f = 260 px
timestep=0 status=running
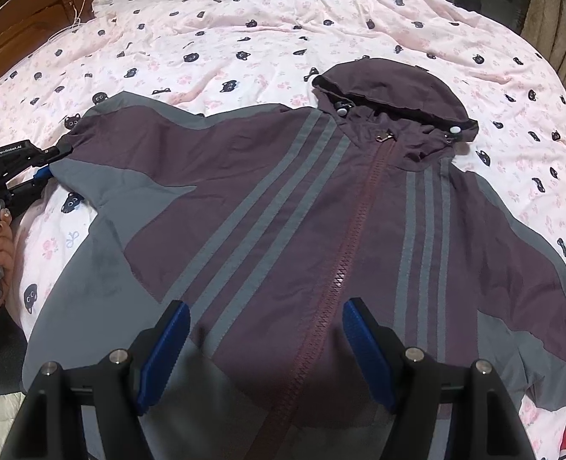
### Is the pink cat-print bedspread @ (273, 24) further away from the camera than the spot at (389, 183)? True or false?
True.

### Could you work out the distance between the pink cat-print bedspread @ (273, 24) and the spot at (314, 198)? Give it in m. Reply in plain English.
The actual distance between the pink cat-print bedspread @ (273, 24) and the spot at (314, 198) is close to 0.640 metres.

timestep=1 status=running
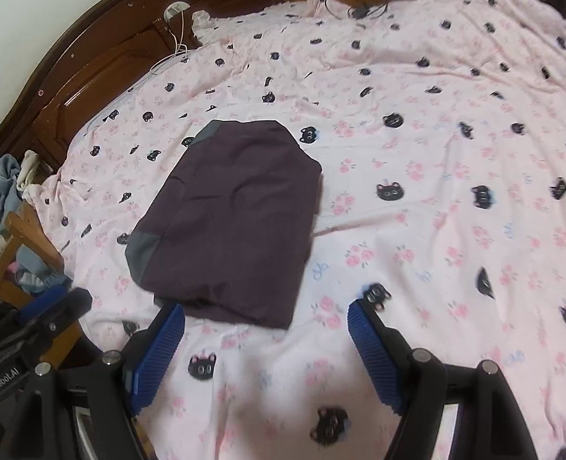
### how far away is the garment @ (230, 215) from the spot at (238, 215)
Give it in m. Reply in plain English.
Measured in 3D, the distance from the spot at (238, 215) to the garment @ (230, 215) is 0.007 metres.

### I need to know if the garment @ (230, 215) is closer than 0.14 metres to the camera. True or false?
False.

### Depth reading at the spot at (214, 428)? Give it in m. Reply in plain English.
In this image, the depth of the spot at (214, 428) is roughly 0.170 metres.

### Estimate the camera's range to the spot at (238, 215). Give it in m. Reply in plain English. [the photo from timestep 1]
The distance from the camera to the spot at (238, 215) is 0.223 metres.

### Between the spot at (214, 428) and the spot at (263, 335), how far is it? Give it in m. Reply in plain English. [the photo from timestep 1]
The distance of the spot at (263, 335) from the spot at (214, 428) is about 0.097 metres.

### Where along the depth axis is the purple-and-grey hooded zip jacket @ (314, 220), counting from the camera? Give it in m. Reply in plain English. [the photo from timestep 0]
The depth of the purple-and-grey hooded zip jacket @ (314, 220) is 0.199 metres.

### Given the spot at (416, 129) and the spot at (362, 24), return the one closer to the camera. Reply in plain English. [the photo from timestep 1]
Depth-wise, of the spot at (416, 129) and the spot at (362, 24), the nearer is the spot at (416, 129).

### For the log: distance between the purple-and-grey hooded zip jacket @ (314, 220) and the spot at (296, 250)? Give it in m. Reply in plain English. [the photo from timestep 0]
The direct distance between the purple-and-grey hooded zip jacket @ (314, 220) and the spot at (296, 250) works out to 0.030 metres.

